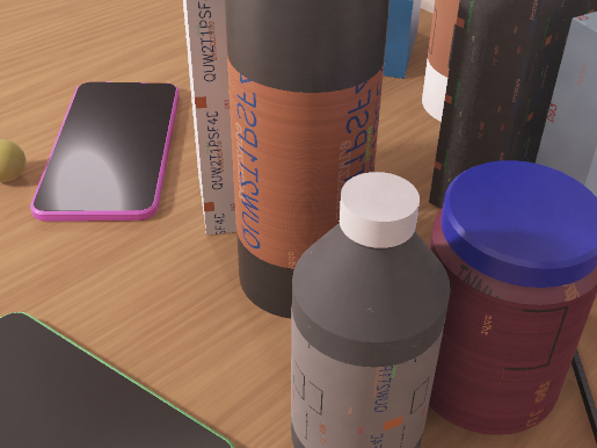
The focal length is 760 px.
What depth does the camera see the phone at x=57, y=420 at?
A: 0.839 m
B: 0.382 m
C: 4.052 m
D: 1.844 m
B: 0.382 m
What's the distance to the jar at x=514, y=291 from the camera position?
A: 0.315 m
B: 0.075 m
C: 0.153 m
A: 0.315 m
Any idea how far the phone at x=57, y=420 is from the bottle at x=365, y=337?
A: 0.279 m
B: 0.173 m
B: 0.173 m
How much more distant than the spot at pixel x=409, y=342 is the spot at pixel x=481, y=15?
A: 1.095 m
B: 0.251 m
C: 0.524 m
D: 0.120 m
D: 0.120 m
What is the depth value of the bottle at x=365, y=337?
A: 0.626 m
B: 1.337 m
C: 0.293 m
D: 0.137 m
C: 0.293 m
